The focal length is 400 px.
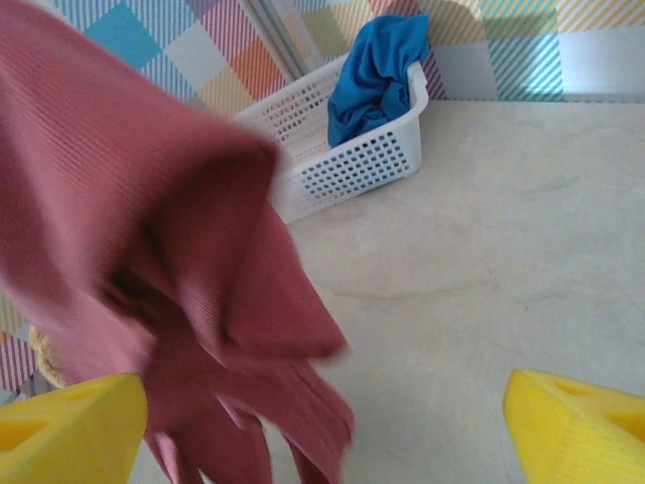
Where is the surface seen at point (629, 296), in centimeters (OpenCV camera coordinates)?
(24.8, 4.3, 31.1)

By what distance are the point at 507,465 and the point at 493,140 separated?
372mm

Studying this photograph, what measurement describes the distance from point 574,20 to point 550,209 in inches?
8.27

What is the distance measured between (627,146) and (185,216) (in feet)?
1.496

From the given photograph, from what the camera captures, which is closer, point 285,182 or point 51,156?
point 51,156

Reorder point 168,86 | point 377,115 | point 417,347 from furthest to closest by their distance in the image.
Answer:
point 168,86, point 377,115, point 417,347

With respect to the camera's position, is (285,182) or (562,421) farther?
(285,182)

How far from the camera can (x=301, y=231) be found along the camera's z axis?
0.577 metres

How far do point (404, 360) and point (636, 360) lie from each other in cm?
17.5

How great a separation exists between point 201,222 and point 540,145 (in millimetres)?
454

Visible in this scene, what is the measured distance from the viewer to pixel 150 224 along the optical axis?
0.405 feet

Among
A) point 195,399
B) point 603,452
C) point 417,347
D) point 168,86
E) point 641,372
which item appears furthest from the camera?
point 168,86

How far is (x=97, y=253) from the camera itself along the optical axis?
4.58 inches

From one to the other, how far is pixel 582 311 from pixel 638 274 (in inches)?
2.09

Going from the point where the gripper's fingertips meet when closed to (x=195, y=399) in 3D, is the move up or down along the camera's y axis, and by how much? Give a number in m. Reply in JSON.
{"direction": "down", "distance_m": 0.036}

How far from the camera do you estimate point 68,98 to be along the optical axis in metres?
0.116

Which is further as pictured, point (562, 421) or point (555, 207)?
point (555, 207)

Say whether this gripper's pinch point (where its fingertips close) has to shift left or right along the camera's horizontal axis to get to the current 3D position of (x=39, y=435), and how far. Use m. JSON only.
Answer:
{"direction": "left", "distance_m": 0.047}

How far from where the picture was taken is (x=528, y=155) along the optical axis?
454 millimetres

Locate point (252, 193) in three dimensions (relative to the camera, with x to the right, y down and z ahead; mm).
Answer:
(-22, -17, 132)

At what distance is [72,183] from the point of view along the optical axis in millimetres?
113

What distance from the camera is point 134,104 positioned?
0.117 meters

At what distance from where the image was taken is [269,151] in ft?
0.414

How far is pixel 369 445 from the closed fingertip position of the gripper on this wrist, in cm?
28.4

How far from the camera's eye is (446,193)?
1.580ft

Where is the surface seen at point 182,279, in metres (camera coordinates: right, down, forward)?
(-0.045, 0.012, 0.133)

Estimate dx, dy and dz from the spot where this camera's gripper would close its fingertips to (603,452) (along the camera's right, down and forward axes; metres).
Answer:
(0.044, -0.002, -0.031)
